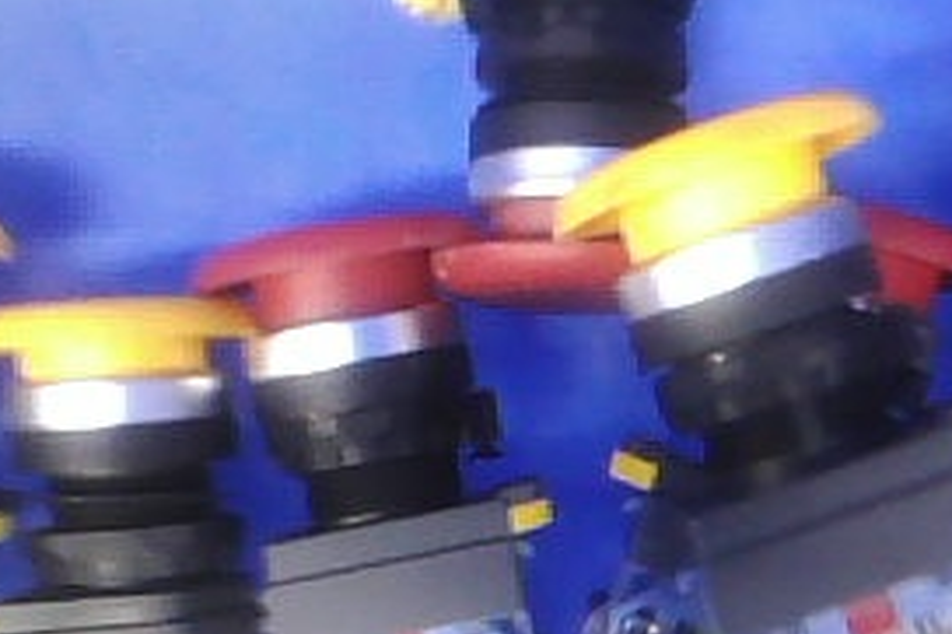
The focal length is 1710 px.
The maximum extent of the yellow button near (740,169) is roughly 4 cm.
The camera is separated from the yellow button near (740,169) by 19 cm.
